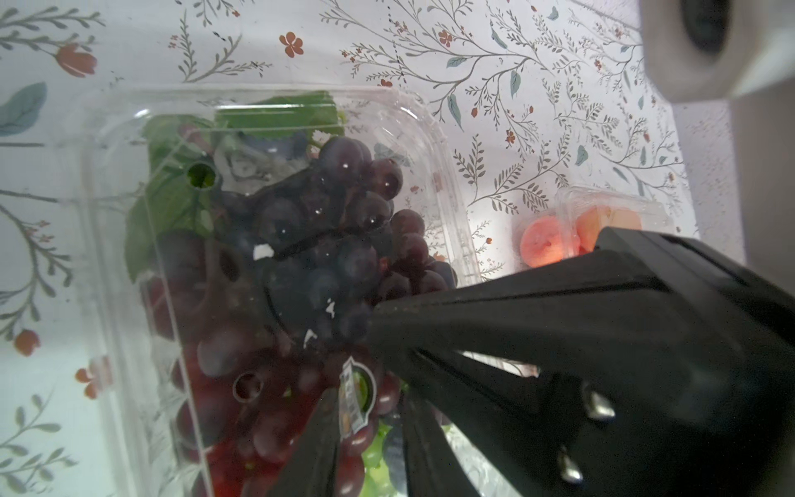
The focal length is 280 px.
Q1. Relative to the claw's center line in the wrist camera, how far up or down is the sticker at <355, 400>?
A1. A correction of 0.005 metres up.

Q2. What lateral offset separates the sticker at <355, 400> from the gripper's fingertips?
A2. Around 0.008 metres left.

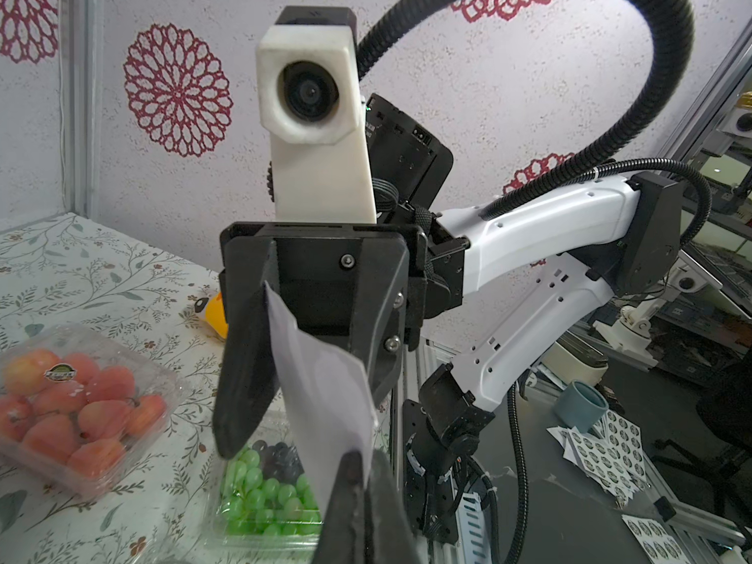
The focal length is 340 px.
Q3. What lateral offset separates the strawberry box at <62, 411> from the gripper's fingertips?
A3. Around 0.291 metres left.

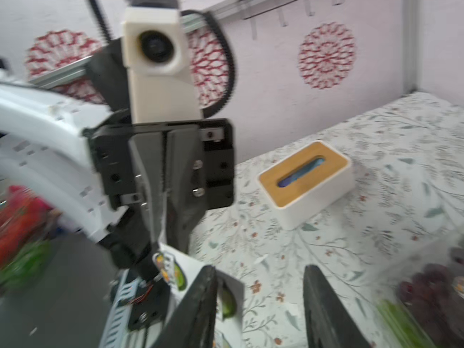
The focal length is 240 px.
Q4. What lateral offset separates the sheet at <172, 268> from the gripper's fingertips?
A4. Around 0.038 metres left.

